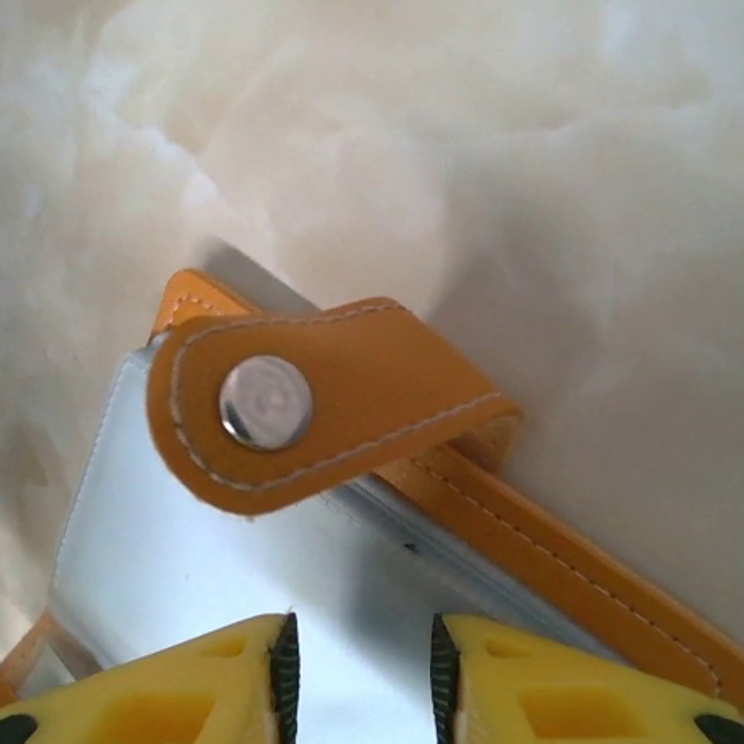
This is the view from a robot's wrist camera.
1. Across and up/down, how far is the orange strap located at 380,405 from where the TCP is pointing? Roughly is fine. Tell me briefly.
You'd go 1 mm right and 37 mm up.
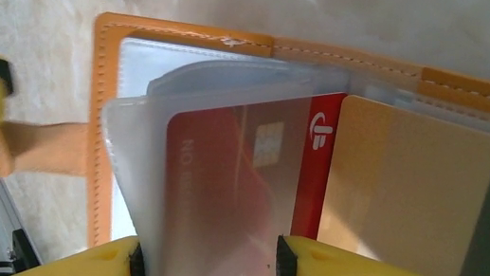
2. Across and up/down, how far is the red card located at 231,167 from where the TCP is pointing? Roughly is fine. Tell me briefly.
You'd go 4 mm right and 25 mm up.
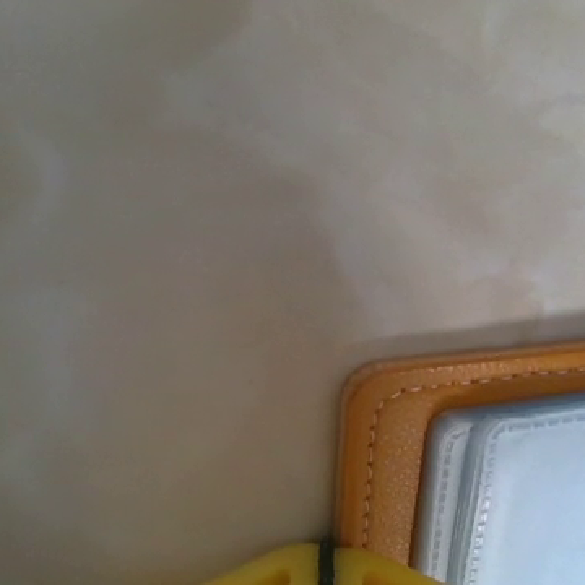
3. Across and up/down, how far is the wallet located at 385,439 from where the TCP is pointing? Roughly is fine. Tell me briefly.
You'd go 7 mm right and 25 mm up.
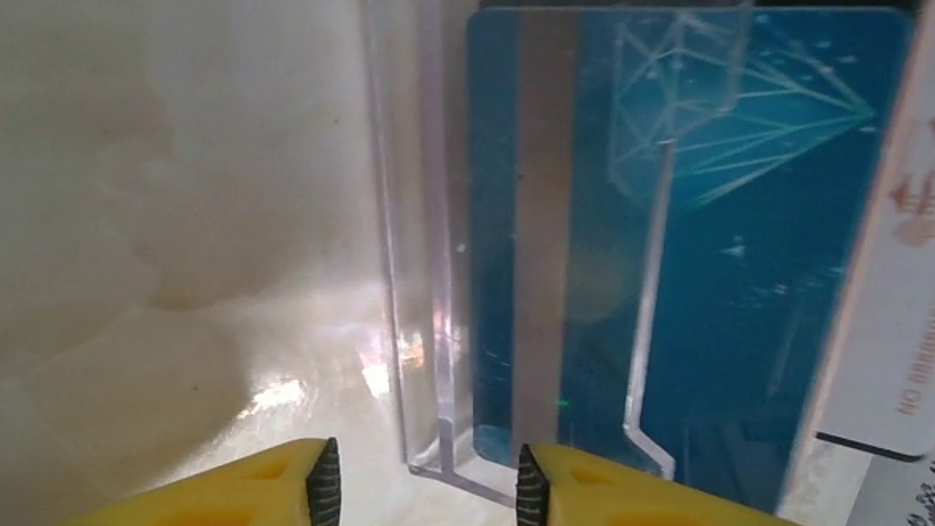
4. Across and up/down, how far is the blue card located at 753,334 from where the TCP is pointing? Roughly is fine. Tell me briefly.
You'd go 44 mm right and 24 mm up.
